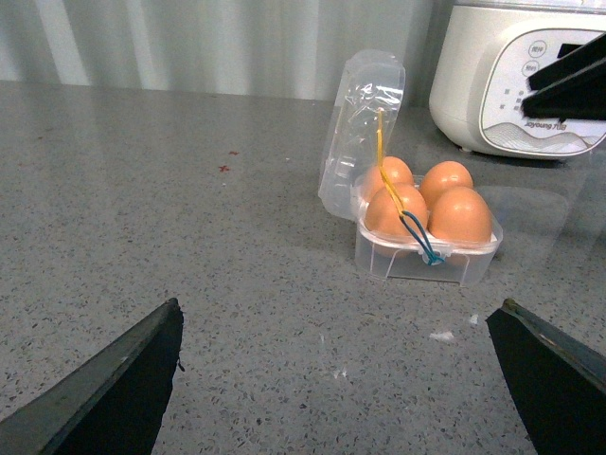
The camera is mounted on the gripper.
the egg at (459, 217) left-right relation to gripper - Right.
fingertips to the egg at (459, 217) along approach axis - 14.3 cm.
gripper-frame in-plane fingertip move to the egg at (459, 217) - 9.5 cm to the right, 4.6 cm down.
